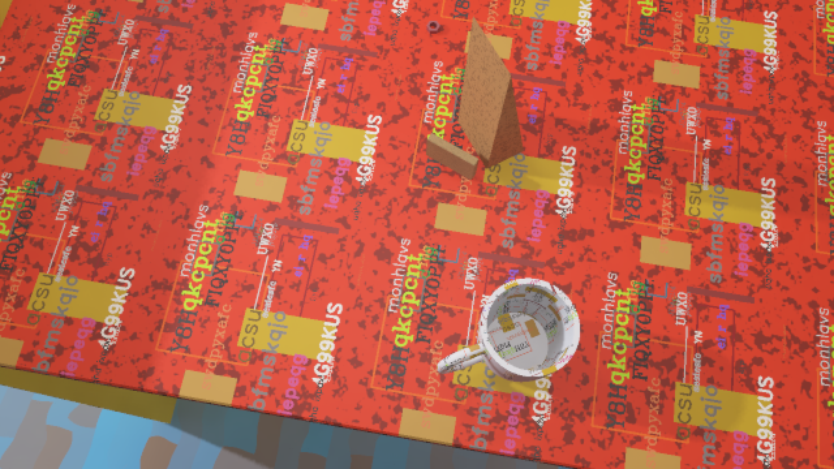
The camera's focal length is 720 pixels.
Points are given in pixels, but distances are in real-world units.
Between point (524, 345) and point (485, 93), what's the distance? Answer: 237 mm.
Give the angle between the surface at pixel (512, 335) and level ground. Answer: 0 degrees.
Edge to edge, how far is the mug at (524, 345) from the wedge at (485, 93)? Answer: 141 mm.
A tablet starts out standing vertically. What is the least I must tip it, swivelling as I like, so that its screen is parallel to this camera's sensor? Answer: 71 degrees.
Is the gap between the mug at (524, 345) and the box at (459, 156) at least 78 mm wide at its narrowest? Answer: Yes.
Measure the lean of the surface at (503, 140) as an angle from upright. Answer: 0 degrees.
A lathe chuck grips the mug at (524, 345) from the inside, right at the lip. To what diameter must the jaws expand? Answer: 73 mm.
